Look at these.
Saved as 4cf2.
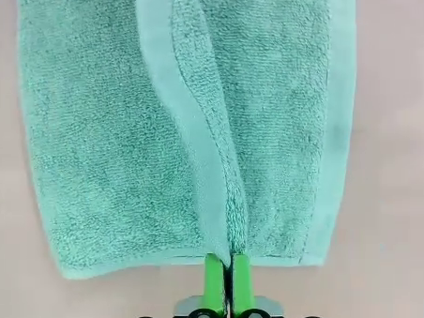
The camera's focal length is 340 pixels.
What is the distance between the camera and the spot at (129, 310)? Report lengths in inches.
That's 8.2 inches.
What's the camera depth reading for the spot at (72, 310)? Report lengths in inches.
It's about 8.1 inches away.
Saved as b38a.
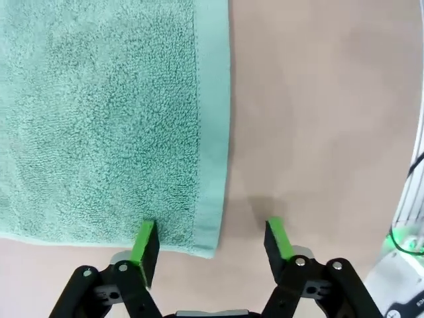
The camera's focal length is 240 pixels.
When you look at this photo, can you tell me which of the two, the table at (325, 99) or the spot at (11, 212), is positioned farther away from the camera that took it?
It's the spot at (11, 212).
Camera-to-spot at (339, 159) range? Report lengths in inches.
5.3 inches.
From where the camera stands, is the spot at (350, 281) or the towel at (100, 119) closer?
The spot at (350, 281).
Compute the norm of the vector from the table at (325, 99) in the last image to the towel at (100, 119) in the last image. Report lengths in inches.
About 5.1 inches.
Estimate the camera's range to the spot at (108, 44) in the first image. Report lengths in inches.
6.7 inches.
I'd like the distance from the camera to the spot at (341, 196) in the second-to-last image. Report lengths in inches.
About 7.8 inches.
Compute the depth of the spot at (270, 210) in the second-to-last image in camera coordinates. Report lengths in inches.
Its depth is about 7.7 inches.
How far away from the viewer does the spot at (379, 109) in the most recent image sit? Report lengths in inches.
4.9 inches, roughly.
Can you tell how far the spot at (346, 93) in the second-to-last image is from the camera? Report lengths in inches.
It's about 7.3 inches away.
